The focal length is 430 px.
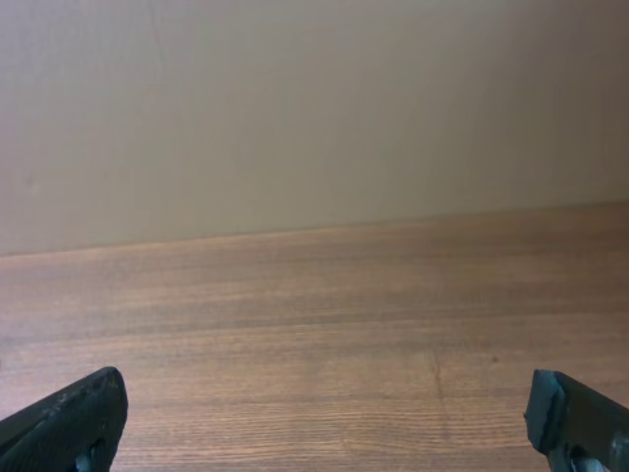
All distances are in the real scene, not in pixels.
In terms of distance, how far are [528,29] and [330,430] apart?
1.661 ft

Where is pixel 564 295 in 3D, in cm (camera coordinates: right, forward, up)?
(24.9, 41.0, -5.9)

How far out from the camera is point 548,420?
88 mm

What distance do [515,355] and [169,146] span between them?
49.8cm

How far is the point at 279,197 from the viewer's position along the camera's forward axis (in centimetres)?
62.2

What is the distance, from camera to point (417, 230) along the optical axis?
58.9 centimetres

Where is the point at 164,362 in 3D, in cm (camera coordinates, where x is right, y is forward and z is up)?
(-13.9, 40.1, -11.8)

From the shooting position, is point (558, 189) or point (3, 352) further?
point (558, 189)

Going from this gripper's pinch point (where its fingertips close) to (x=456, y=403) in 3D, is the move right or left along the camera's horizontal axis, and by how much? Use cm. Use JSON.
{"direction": "right", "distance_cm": 10.2}

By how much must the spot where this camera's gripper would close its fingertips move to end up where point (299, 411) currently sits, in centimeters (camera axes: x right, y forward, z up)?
(-1.5, 23.2, -10.0)

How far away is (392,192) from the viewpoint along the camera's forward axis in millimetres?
610

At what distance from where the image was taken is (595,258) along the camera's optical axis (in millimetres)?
461

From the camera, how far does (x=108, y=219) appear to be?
2.144 ft

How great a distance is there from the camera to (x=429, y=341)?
0.378 m

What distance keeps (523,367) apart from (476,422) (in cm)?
7.2

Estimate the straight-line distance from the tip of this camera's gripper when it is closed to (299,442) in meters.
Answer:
0.236

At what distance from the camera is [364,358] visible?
370 millimetres

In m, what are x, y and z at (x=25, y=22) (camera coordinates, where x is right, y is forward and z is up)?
(-0.356, 0.535, 0.263)

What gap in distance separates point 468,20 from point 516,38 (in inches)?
2.60

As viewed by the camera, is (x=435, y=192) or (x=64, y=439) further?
(x=435, y=192)

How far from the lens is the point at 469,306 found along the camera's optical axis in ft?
1.363

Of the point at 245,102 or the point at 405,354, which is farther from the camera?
the point at 245,102

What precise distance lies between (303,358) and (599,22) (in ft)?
1.726

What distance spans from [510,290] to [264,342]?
256 mm

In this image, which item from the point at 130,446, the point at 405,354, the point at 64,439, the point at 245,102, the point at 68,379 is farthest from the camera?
the point at 245,102

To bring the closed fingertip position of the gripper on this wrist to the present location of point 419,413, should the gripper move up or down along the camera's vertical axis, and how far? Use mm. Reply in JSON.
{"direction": "down", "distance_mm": 96}

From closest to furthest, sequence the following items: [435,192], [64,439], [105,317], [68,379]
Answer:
1. [64,439]
2. [68,379]
3. [105,317]
4. [435,192]
